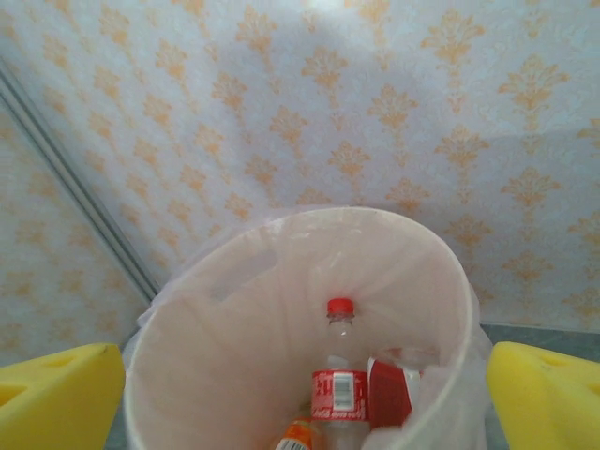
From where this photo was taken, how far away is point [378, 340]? Estimated at 16.4 in.
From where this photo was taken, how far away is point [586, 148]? Estimated at 15.2 in.
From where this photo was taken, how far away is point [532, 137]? Estimated at 15.7 in.
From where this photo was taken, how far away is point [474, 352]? Estimated at 8.0 in.
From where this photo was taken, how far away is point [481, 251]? Estimated at 19.9 in.
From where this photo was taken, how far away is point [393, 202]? Estimated at 20.2 in.
